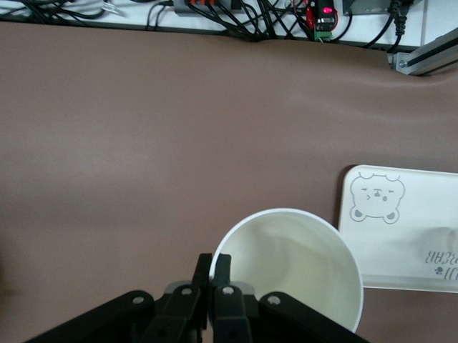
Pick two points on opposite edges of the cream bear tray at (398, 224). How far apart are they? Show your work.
Actual span ~ 22.0 cm
Opposite edges: (396, 288), (403, 169)
Span in pixels = sqrt((403 - 396)**2 + (288 - 169)**2) = 119 px
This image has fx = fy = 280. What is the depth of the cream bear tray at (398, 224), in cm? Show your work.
Depth = focal length * actual span / span in pixels = 280 * 22.0 / 119 = 51.8 cm
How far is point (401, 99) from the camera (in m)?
0.493
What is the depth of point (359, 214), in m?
0.499
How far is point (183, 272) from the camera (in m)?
0.489
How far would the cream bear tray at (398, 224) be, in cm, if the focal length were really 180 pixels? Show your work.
Depth = focal length * actual span / span in pixels = 180 * 22.0 / 119 = 33.3 cm
